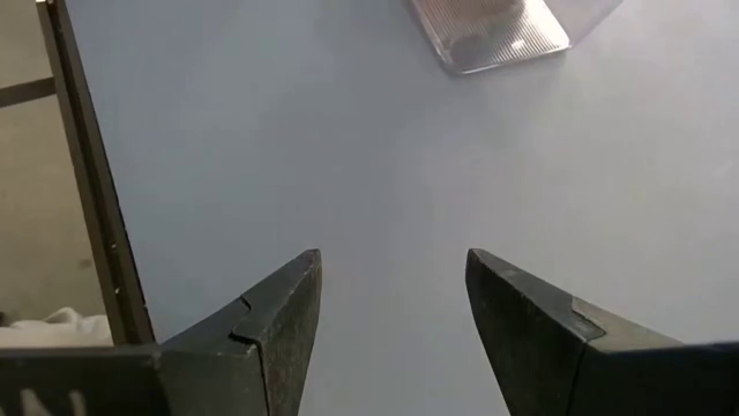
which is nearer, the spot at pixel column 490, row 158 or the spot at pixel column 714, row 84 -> The spot at pixel column 490, row 158, it seems.
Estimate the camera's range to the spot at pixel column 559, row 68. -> 12.3 inches from the camera.
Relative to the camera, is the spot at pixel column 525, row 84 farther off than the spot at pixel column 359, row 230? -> yes
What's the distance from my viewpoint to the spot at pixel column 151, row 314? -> Roughly 8.4 inches.
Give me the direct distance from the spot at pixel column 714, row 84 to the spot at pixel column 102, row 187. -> Around 19.3 inches, point to point.
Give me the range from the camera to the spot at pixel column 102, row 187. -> Somewhere near 9.3 inches.
